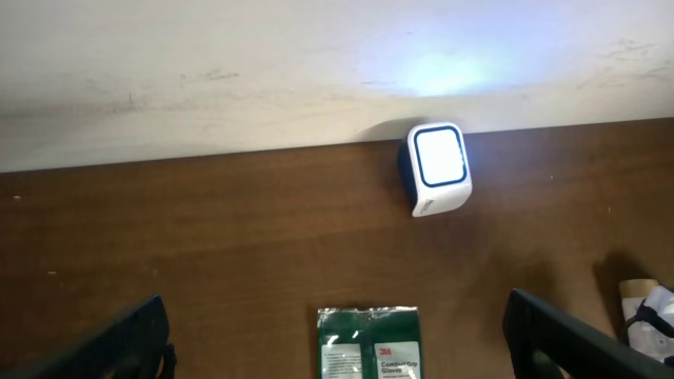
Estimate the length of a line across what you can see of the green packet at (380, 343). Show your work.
True size ≈ 13.7 cm
Edge pixels: (320, 345), (421, 342)
Size in pixels = sqrt((421 - 320)^2 + (345 - 342)^2) = 101 px
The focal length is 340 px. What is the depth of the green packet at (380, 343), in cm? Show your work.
Distance = focal length * true size / size in pixels = 340 * 13.7 / 101 = 46.1 cm
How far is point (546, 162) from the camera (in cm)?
61.6
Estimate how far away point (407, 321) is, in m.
0.47
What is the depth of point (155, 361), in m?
0.09
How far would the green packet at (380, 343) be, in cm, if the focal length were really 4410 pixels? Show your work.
Distance = focal length * true size / size in pixels = 4410 * 13.7 / 101 = 598.2 cm
